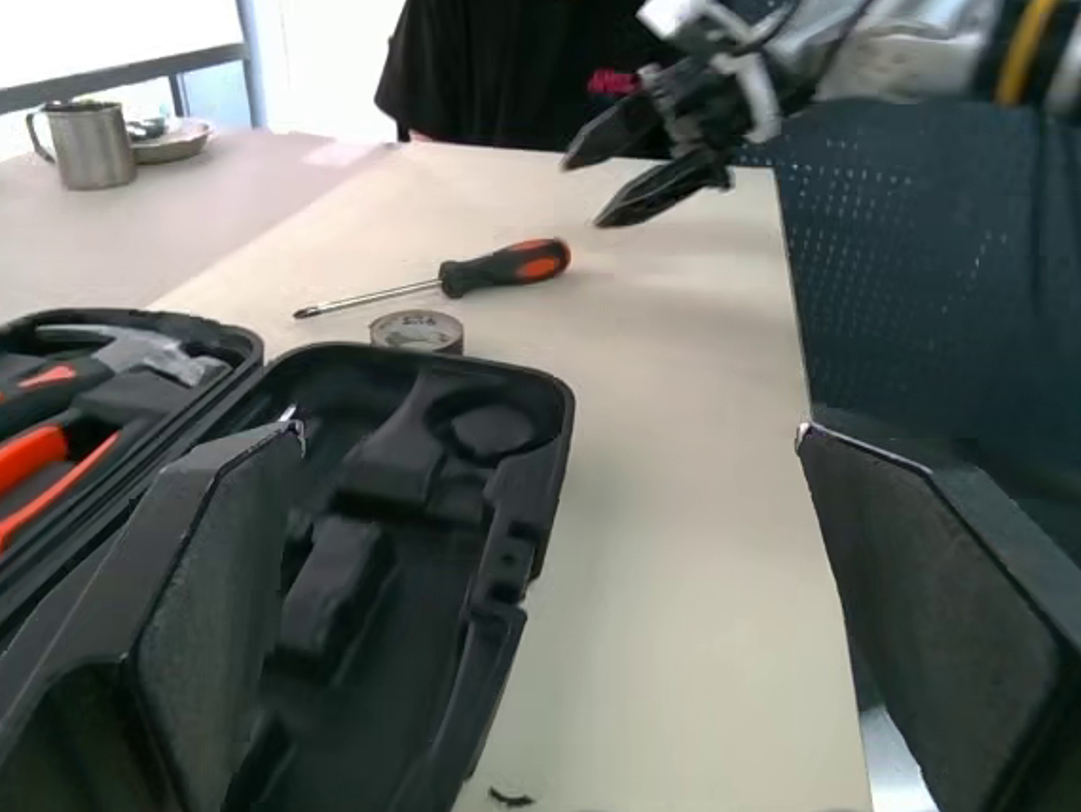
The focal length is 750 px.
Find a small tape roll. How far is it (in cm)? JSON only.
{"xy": [410, 331], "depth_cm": 40.1}
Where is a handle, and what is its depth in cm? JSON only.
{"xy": [52, 156], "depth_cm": 67.6}
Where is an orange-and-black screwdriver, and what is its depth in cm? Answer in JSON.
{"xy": [533, 260], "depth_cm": 48.1}
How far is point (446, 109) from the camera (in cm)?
97.1
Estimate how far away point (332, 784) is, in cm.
18.6
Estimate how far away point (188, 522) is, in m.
0.070
